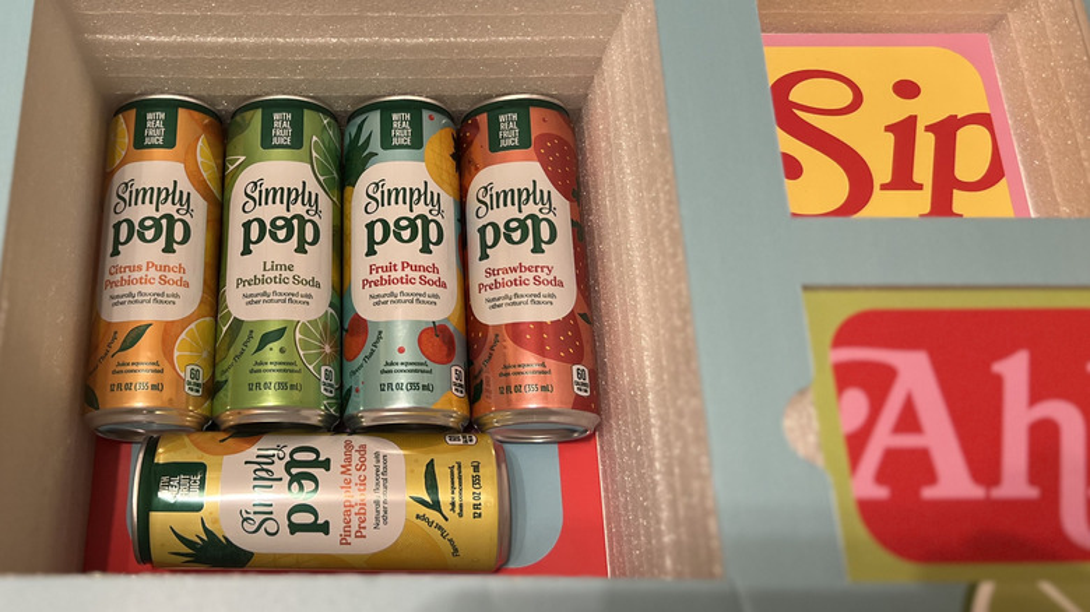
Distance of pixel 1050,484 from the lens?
From the viewpoint of this photo, pixel 1050,484 is 0.469 m away.

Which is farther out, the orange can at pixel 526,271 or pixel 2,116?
Between the orange can at pixel 526,271 and pixel 2,116, the more distant from the lens is the orange can at pixel 526,271.

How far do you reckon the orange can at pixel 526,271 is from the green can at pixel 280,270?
The Euclidean distance from the orange can at pixel 526,271 to the green can at pixel 280,270 measures 0.110 m.

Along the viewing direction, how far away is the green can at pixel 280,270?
Seen from the camera, the green can at pixel 280,270 lies at a depth of 0.553 m.

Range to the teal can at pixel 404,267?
The estimated depth of the teal can at pixel 404,267 from the camera is 0.558 m.

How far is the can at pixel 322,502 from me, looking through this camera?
From where the picture was taken, the can at pixel 322,502 is about 0.536 m away.

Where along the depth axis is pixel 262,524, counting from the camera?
The distance from the camera to pixel 262,524 is 0.533 m.

